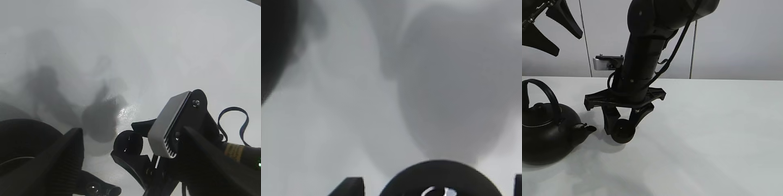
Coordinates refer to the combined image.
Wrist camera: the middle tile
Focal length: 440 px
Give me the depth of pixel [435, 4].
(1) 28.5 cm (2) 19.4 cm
2
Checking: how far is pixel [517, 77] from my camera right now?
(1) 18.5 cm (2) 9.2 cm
1
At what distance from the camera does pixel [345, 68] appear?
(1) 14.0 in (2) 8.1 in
2
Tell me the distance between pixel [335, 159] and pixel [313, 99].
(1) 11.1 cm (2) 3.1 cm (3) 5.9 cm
2
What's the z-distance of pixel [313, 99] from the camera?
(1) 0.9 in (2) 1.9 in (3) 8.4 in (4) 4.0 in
3
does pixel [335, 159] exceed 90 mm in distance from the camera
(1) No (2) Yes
2
